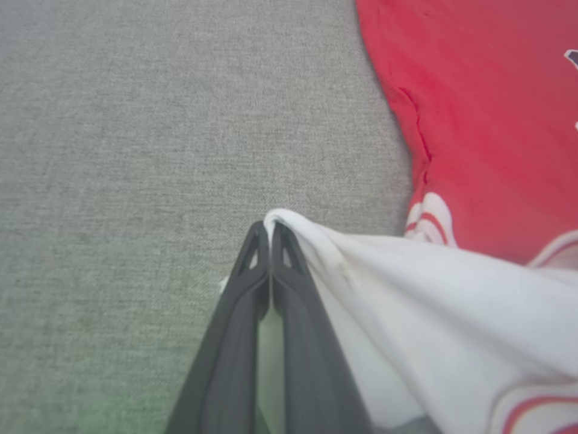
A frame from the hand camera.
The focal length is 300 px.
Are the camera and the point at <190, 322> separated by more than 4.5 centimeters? Yes.
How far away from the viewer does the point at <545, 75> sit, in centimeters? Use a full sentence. From the viewpoint of this photo, the point at <545, 75> is 17.6 centimeters away.
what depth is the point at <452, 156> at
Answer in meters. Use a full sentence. The point at <452, 156> is at a depth of 0.135 meters.
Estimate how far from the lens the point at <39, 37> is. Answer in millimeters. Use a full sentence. The depth of the point at <39, 37> is 166 millimeters.
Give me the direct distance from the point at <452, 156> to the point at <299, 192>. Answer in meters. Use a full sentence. Measured point to point, the point at <452, 156> and the point at <299, 192> are 0.075 meters apart.
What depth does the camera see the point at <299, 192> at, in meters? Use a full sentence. In this image, the depth of the point at <299, 192> is roughly 0.121 meters.
